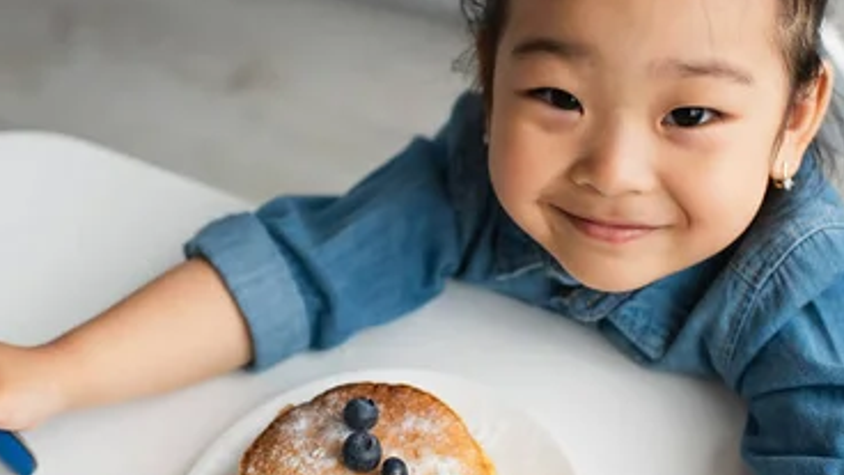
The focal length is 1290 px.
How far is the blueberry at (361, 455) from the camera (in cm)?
69.5
